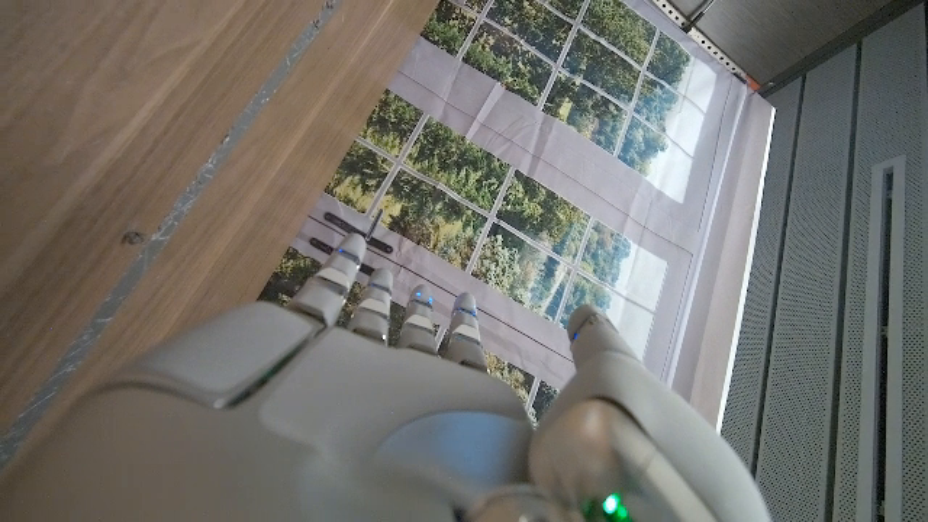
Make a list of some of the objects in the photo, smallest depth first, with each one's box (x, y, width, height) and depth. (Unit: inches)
- printed window backdrop: [422, 0, 294, 178]; 30.2 in
- grey perforated panel: [755, 49, 101, 472]; 40.8 in
- grey perforated panel: [721, 80, 81, 387]; 47.9 in

